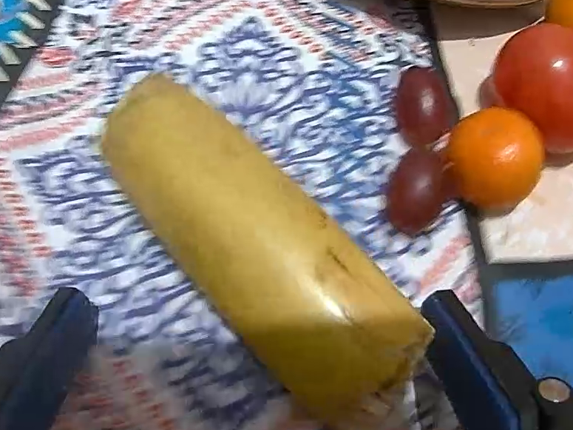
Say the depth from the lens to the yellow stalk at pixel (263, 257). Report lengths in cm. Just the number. 10.2
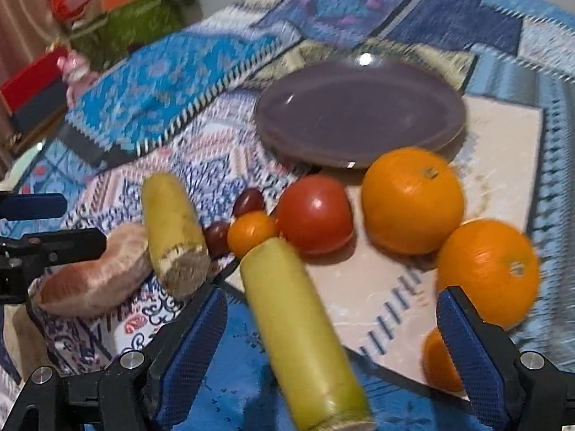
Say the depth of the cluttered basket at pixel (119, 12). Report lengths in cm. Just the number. 108.1
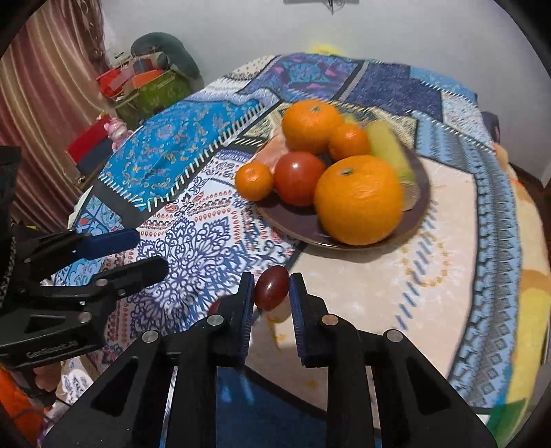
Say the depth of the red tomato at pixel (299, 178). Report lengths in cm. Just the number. 16.5
